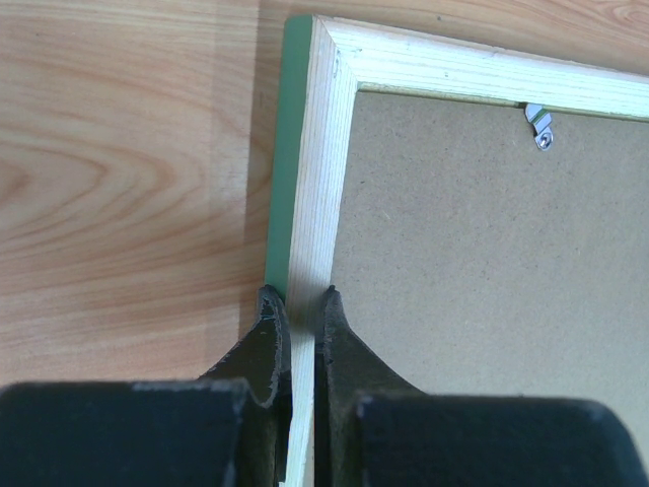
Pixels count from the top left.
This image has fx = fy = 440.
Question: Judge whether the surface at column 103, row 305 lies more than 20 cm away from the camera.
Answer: No.

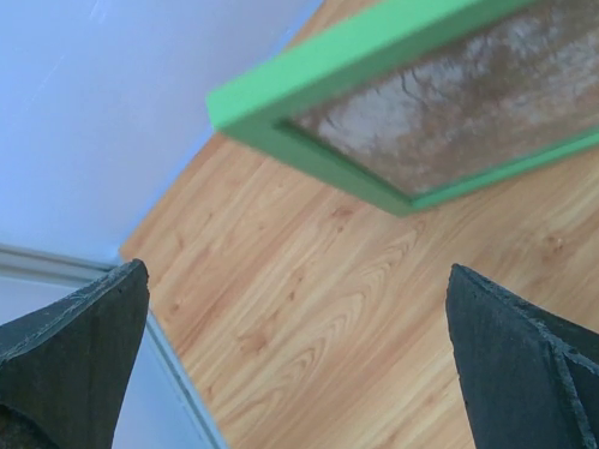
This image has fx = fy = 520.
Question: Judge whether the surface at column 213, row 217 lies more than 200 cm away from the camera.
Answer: No.

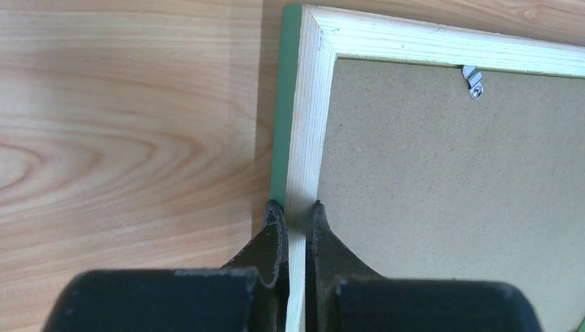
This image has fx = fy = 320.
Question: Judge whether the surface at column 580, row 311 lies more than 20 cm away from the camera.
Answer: Yes.

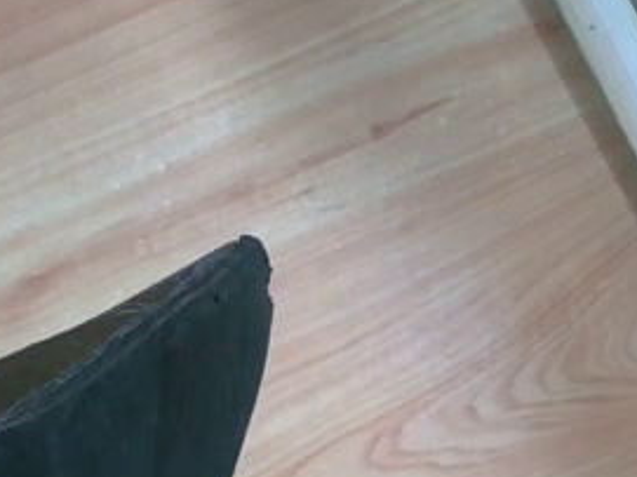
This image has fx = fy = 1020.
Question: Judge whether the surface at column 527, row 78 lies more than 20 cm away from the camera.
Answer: Yes.

